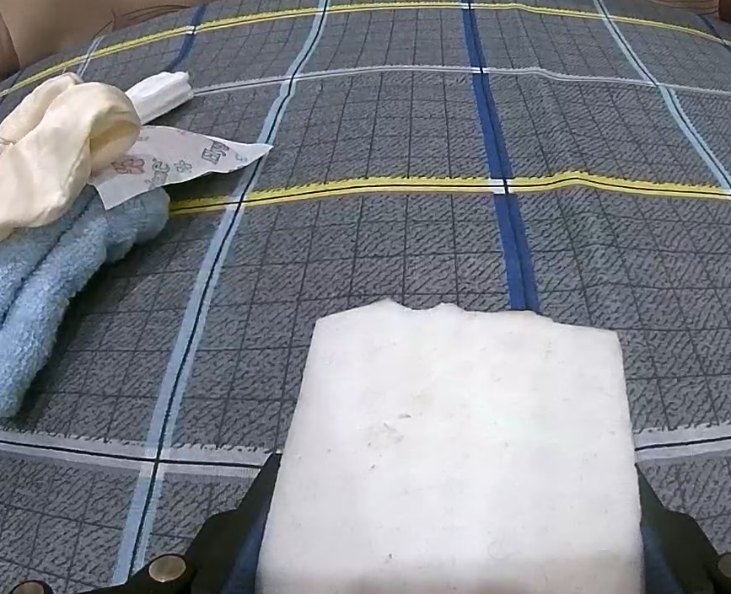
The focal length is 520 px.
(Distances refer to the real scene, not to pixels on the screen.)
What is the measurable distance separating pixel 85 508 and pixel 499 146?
0.204 meters

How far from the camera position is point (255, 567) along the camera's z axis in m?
0.082

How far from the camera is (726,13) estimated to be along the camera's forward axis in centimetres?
33.9

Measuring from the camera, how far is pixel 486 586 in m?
0.077

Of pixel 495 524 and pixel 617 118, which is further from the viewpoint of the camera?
pixel 617 118

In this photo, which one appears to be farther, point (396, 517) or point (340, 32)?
point (340, 32)

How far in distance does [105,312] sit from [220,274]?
0.153ft

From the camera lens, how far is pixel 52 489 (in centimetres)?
12.8

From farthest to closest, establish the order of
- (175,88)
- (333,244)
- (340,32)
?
(340,32), (175,88), (333,244)

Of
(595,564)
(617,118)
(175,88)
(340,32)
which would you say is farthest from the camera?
(340,32)

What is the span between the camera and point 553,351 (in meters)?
0.108

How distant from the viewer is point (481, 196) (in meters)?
0.188

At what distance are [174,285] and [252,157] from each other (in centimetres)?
6.9

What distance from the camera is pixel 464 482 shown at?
0.090m

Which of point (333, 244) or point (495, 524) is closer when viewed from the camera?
point (495, 524)

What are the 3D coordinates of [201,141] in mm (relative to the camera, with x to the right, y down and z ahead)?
(-73, -68, 214)

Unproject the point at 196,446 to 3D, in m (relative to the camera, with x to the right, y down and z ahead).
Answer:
(-0.047, 0.040, 0.134)

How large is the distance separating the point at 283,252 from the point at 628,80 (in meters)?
0.221

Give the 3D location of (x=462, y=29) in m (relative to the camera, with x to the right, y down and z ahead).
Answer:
(0.057, -0.177, 0.305)

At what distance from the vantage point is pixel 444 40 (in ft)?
0.968

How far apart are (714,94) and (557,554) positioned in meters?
0.291

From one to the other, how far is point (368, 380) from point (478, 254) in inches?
3.05

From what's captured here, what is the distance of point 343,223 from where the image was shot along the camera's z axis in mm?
186
